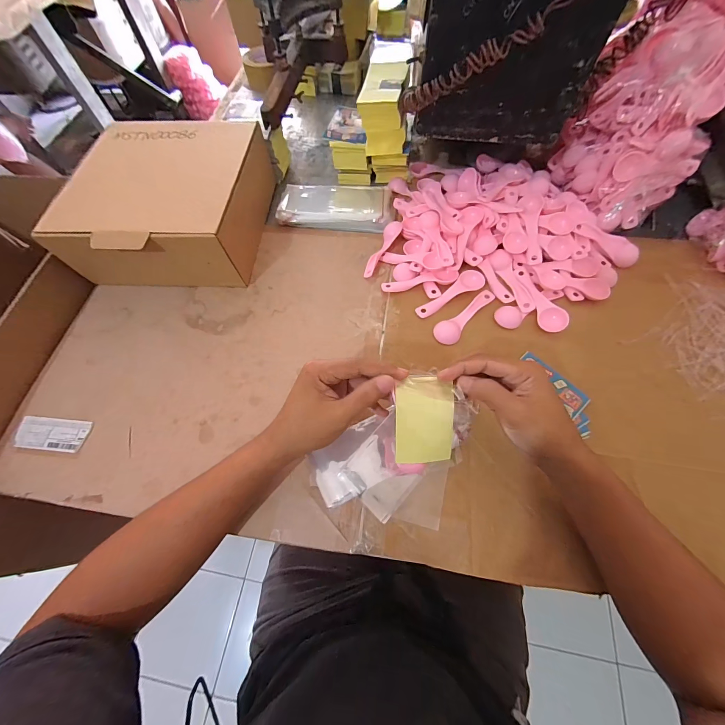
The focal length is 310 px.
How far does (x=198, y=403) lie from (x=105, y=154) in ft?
1.338

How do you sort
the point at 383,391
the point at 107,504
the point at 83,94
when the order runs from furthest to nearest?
1. the point at 83,94
2. the point at 107,504
3. the point at 383,391

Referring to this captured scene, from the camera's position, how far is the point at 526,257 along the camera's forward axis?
450 mm

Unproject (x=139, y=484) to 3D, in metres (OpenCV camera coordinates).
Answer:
(-0.264, 0.144, 0.362)

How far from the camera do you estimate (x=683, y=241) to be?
1.579 feet

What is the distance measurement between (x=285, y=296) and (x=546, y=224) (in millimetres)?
406

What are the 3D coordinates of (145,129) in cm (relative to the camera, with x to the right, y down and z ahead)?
(-35.3, -37.8, 49.8)

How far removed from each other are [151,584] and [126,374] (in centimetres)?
26.3

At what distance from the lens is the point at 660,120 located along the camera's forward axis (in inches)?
16.10

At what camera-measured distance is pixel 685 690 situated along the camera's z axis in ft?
0.875

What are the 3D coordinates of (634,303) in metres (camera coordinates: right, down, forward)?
(0.380, -0.082, 0.427)

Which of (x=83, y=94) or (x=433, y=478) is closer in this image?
(x=433, y=478)

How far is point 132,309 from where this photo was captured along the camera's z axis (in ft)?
1.549

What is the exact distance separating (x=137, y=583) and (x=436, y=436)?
30.9 cm

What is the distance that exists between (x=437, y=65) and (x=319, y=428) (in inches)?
18.05

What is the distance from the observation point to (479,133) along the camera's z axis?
0.438 meters

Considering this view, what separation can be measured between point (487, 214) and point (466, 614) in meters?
0.593

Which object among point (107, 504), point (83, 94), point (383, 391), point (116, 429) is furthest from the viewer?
point (83, 94)

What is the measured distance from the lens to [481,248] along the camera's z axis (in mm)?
464

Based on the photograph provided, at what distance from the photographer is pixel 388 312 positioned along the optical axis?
0.444 meters

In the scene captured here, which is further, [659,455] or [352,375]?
[659,455]

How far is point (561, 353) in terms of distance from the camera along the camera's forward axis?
0.409 m
